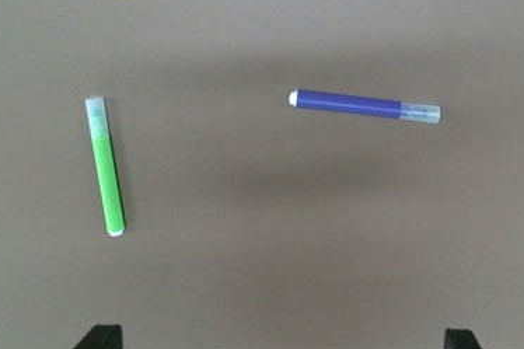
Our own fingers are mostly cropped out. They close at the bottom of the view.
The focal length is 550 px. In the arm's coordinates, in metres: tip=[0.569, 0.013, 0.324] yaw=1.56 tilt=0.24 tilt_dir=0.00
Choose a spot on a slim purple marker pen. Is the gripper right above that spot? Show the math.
Slim purple marker pen: pixel (307, 100)
Going straight down, the gripper lands at: (305, 84)
Error right in the image ≈ 0.001 m
Error up in the image ≈ -0.013 m
Image right, in the arm's axes = (cos(yaw), sin(yaw)) = (cos(1.56), sin(1.56)) = (0.011, 1.000)
Image up, in the arm's axes = (-sin(yaw), cos(yaw)) = (-1.000, 0.011)
Move = error right × image right + error up × image up = 0.001 × (0.011, 1.000) + (-0.013) × (-1.000, 0.011) = (0.013, 0.001) m
Target = tip + move = (0.569, 0.013) + (0.013, 0.001) = (0.582, 0.014) m
Distance to move = √(0.013² + 0.001²) = 0.013 m
Lined up (within 0.02 m)? 0.013 < 0.02, so yes
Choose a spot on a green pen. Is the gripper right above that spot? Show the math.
Green pen: pixel (111, 199)
Going straight down, the gripper lands at: (305, 84)
Error right in the image ≈ -0.183 m
Error up in the image ≈ -0.103 m
Image right, in the arm's axes = (cos(yaw), sin(yaw)) = (cos(1.56), sin(1.56)) = (0.011, 1.000)
Image up, in the arm's axes = (-sin(yaw), cos(yaw)) = (-1.000, 0.011)
Move = error right × image right + error up × image up = -0.183 × (0.011, 1.000) + (-0.103) × (-1.000, 0.011) = (0.101, -0.184) m
Target = tip + move = (0.569, 0.013) + (0.101, -0.184) = (0.670, -0.171) m
Distance to move = √(0.101² + (-0.184)²) = 0.210 m
Lined up (within 0.02 m)? 0.210 ≥ 0.02, so no
